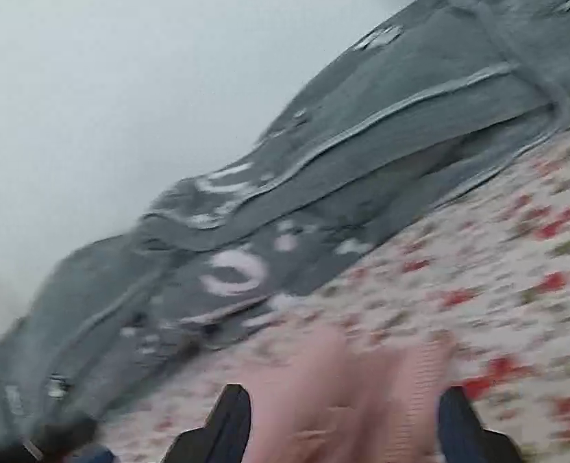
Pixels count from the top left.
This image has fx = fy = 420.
The surface at (84, 150) lies at roughly 97.8 cm from the camera.
The camera depth at the surface at (207, 219) is 65.1 cm.
Comparing the surface at (420, 188) and the surface at (325, 22), the smaller distance from the camera belongs to the surface at (420, 188).
In the real scene, the surface at (207, 219) and the surface at (457, 191) are separated by 37.7 cm, point to point.
By my estimate, the surface at (162, 90) is 87.0 cm from the camera.
From the lens, the surface at (457, 191) is about 43.7 cm away.
The distance from the camera to the surface at (32, 388) is 78.2 cm.
